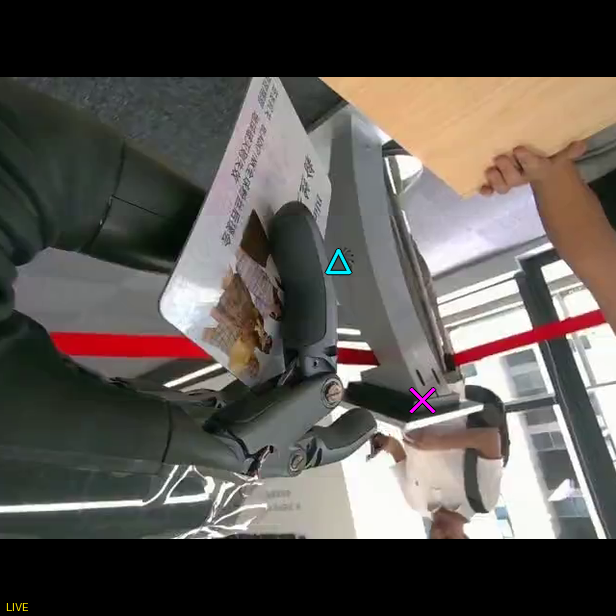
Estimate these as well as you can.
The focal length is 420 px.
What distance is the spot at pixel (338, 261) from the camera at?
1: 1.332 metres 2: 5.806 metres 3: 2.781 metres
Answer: 1
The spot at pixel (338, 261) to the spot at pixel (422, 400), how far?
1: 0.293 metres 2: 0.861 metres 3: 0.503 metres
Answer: 3
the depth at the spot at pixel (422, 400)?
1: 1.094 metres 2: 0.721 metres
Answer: 1
